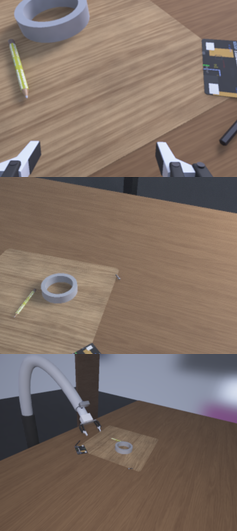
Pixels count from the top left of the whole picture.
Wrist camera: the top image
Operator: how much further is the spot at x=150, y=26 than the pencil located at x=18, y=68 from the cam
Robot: 0.045 m
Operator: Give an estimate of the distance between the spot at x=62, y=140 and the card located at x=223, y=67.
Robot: 0.180 m
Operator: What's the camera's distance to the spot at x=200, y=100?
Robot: 0.213 m
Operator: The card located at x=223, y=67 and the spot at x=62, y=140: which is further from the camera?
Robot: The card located at x=223, y=67
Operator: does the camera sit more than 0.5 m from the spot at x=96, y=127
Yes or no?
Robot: No
